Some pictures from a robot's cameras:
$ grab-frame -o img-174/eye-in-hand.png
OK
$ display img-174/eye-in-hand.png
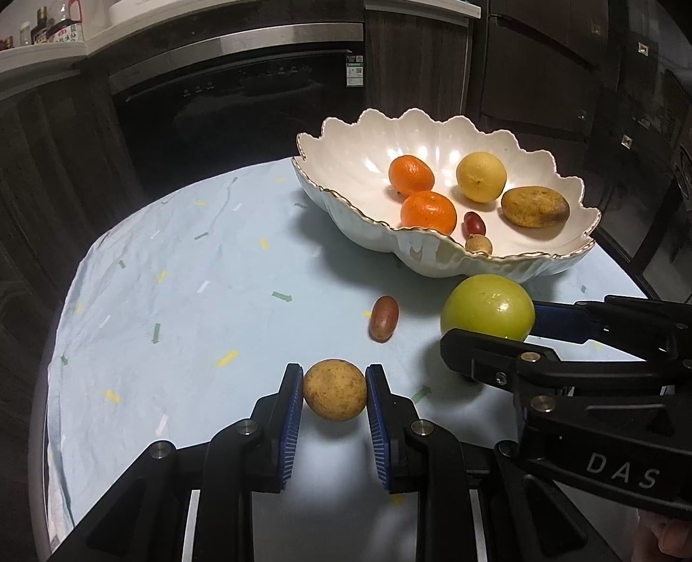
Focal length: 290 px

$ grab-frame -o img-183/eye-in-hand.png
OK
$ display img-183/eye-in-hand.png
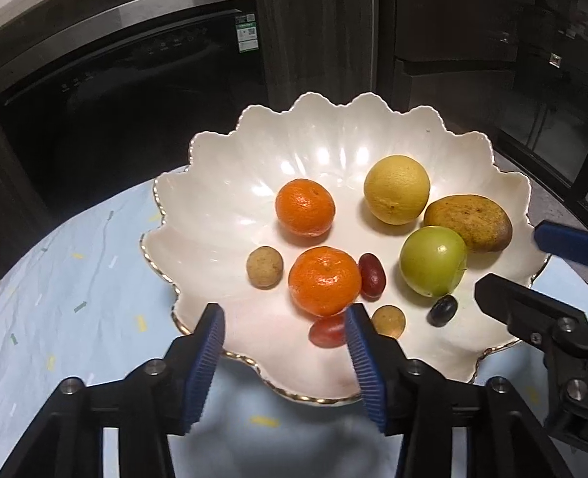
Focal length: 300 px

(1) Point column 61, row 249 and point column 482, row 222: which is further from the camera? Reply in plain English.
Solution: Point column 61, row 249, it's more distant.
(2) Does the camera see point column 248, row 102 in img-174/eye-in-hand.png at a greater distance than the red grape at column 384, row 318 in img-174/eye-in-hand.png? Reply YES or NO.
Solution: YES.
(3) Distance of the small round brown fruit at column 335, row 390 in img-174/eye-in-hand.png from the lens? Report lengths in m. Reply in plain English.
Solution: Roughly 0.105 m from the viewpoint.
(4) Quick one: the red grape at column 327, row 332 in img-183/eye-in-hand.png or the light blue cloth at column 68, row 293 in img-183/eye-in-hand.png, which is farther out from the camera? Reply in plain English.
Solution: The light blue cloth is further away.
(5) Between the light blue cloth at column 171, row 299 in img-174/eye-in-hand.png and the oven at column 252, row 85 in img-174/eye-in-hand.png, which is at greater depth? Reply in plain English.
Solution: Farther: the oven
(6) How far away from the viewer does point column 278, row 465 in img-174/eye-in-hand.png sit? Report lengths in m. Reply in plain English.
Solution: The camera is 0.066 m from point column 278, row 465 in img-174/eye-in-hand.png.
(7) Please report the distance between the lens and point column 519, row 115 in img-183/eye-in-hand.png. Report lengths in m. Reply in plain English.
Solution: I'd estimate 1.042 m.
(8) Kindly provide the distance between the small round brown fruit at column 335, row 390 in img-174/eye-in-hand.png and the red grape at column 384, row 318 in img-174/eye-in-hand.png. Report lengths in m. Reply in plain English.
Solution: About 0.081 m apart.
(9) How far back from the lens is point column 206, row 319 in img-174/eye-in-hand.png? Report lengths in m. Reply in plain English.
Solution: Maybe 0.189 m.
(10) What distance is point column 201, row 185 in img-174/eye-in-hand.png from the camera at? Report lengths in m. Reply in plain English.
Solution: It's roughly 0.333 m from the lens.
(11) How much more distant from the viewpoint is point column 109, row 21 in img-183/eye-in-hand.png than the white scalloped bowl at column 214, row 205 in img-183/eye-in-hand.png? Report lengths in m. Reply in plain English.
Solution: I'd say 0.125 m.
